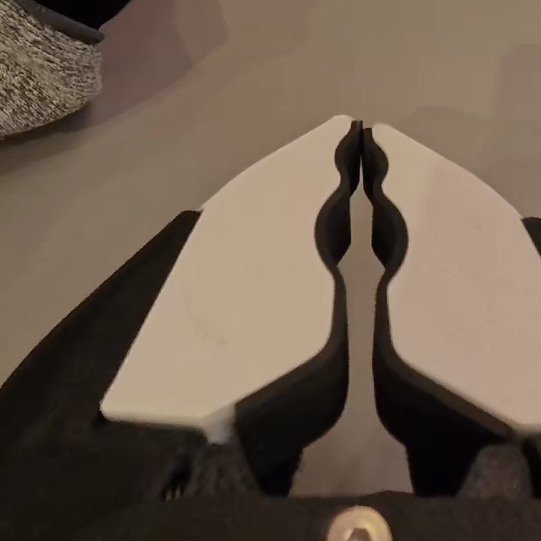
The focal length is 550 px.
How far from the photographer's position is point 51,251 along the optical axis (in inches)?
9.05

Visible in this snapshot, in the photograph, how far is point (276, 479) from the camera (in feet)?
0.573

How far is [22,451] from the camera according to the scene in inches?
2.82

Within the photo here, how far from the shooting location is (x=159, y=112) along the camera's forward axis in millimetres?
257

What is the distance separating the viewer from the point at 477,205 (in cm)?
9.4

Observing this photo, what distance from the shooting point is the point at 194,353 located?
0.256 feet

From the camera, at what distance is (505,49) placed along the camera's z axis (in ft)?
0.781

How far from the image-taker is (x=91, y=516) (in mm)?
66
